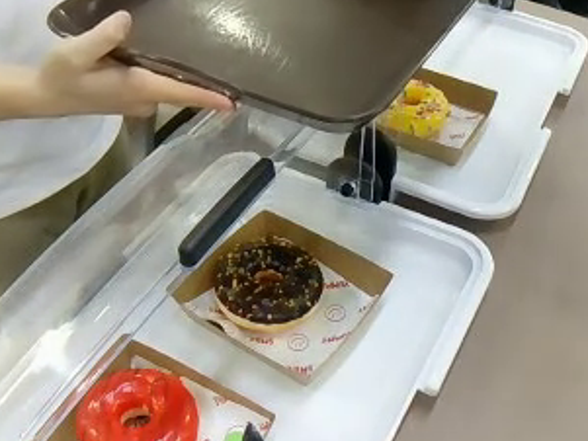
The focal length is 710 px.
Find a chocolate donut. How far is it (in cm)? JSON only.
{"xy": [268, 281], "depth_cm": 58.2}
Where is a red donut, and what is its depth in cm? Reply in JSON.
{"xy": [137, 422], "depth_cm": 47.0}
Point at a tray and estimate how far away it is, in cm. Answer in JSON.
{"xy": [251, 8], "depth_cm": 54.4}
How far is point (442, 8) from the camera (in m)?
0.558
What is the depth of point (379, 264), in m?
0.640
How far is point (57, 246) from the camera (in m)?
0.405
